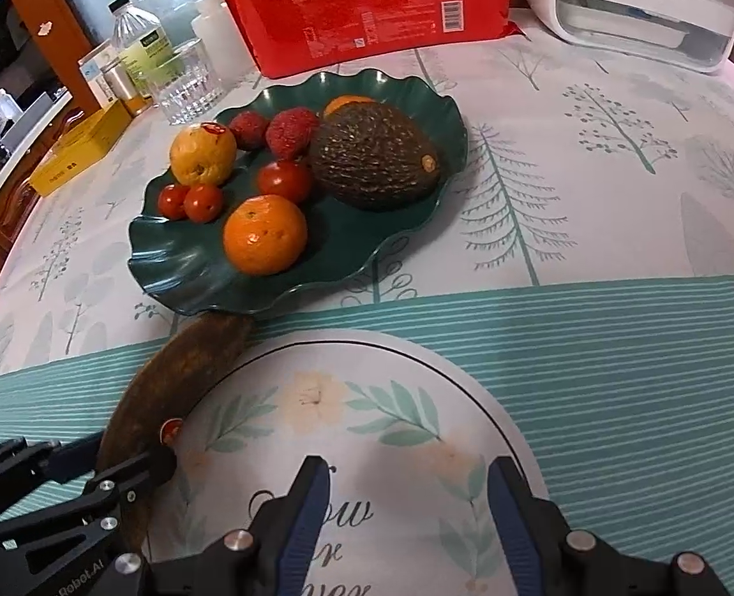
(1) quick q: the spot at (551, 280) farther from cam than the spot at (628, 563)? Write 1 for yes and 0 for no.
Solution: 1
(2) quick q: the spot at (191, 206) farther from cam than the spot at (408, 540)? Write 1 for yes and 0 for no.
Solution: 1
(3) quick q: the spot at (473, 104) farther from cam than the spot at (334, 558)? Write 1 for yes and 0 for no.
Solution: 1
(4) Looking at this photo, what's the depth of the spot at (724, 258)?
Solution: The spot at (724, 258) appears at a camera distance of 16.3 centimeters.
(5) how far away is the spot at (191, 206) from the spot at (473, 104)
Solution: Taking depth into account, the spot at (473, 104) and the spot at (191, 206) are 22.3 centimeters apart.
